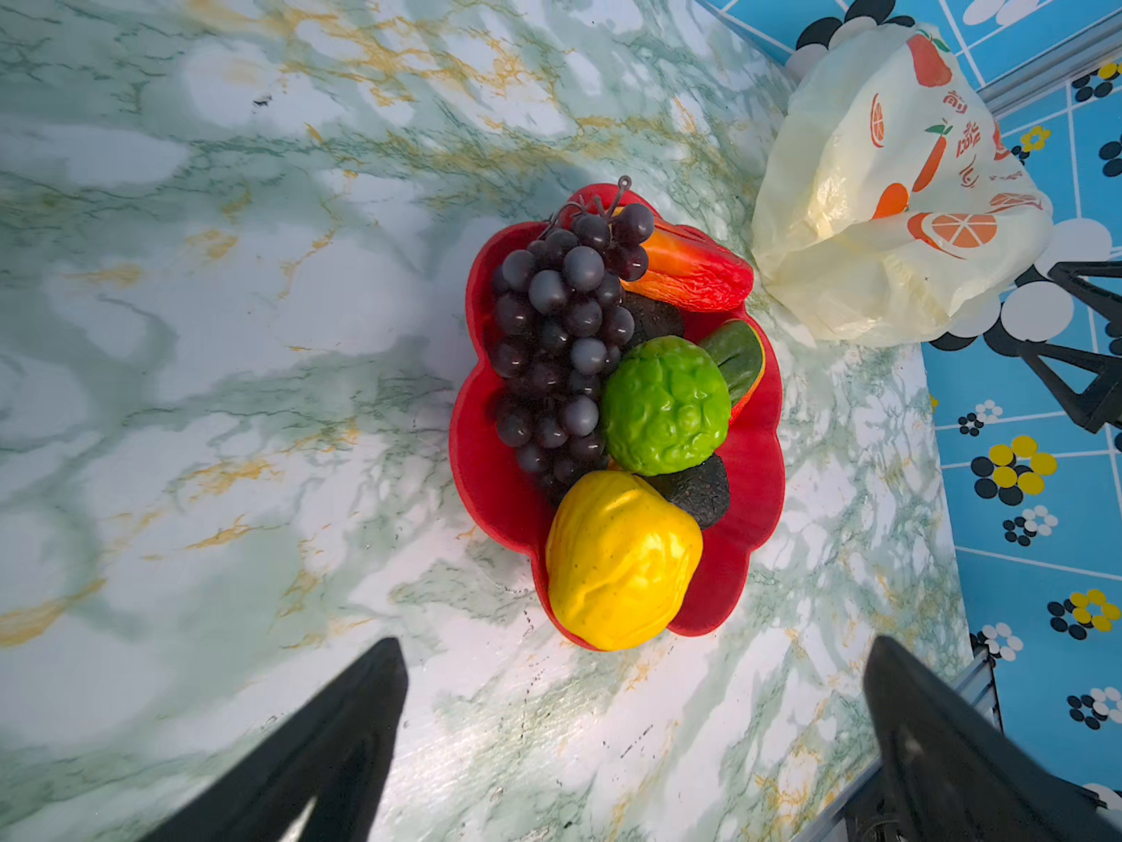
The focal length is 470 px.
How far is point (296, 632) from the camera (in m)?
0.20
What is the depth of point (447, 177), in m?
0.27
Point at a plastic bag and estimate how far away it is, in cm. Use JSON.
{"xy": [900, 215], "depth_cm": 39.2}
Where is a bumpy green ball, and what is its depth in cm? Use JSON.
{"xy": [667, 396], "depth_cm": 21.9}
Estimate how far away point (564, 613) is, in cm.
20.6
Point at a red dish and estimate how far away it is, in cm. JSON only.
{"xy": [503, 498], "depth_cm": 22.7}
